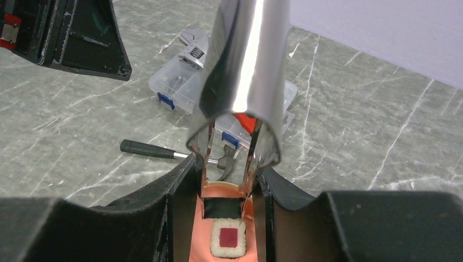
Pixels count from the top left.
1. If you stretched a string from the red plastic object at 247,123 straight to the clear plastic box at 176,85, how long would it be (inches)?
5.1 inches.
